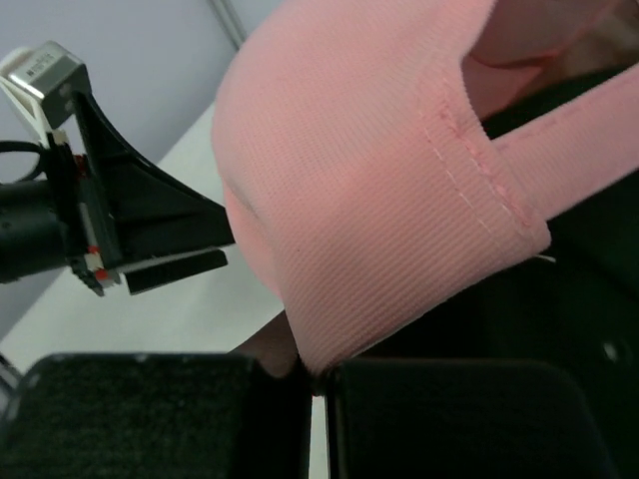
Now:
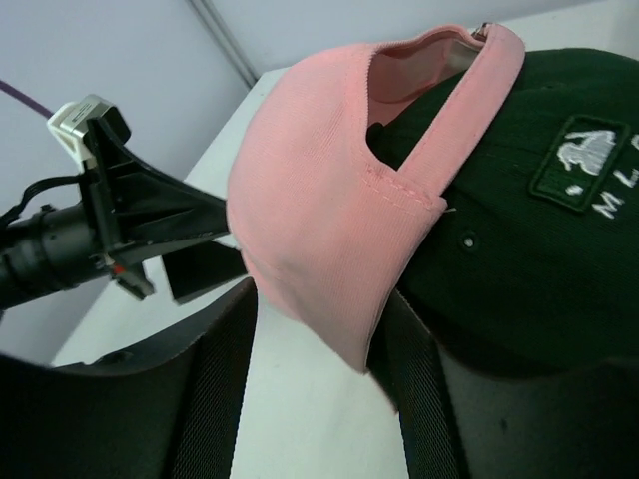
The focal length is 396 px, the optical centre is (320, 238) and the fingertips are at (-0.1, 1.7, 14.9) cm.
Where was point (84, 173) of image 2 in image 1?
[50, 148]
